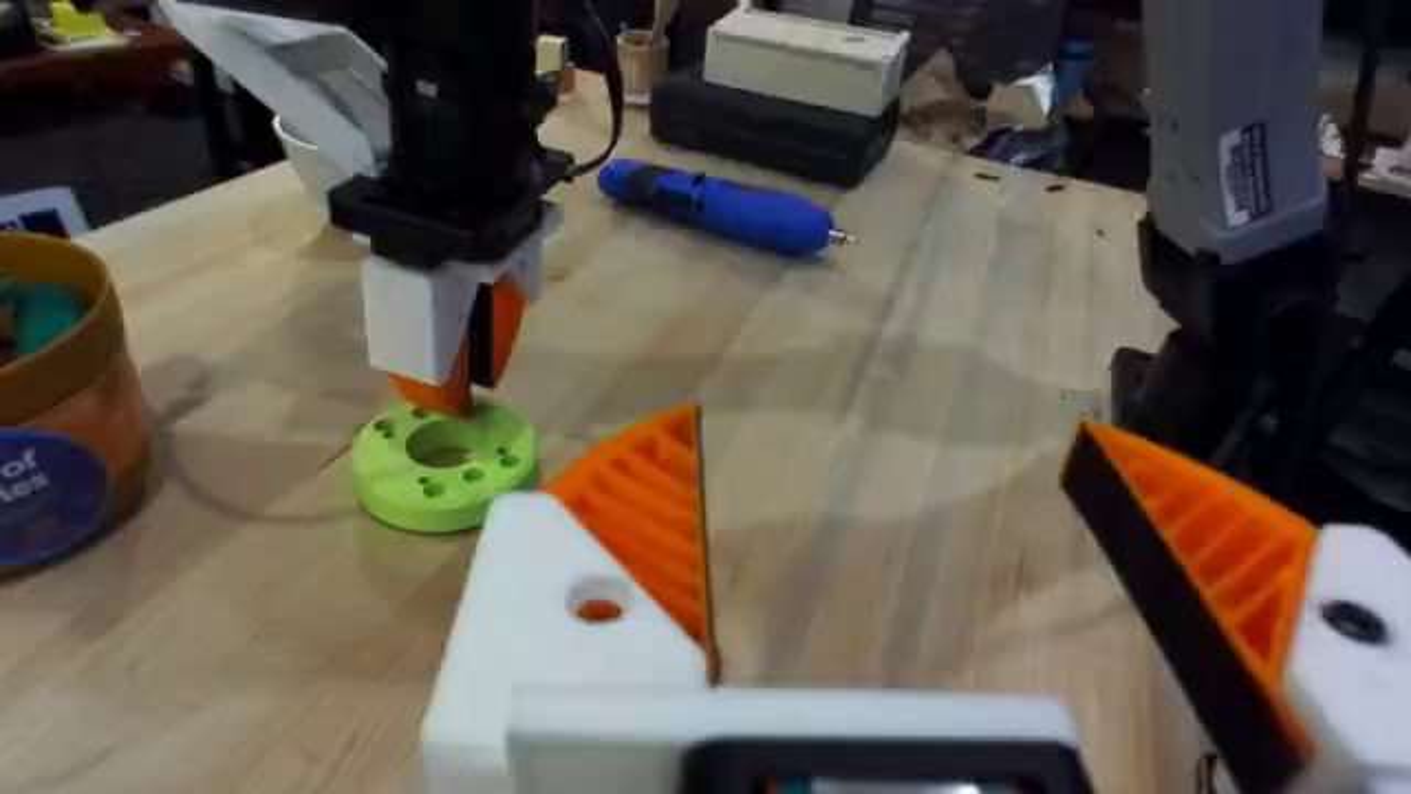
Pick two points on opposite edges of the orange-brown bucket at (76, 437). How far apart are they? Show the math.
Real span ≈ 13.5 cm
Opposite edges: (74, 245), (74, 545)
Apparent span = 545 − 245 = 300 px
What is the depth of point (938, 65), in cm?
118.4
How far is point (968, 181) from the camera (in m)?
0.84
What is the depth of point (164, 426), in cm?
41.7
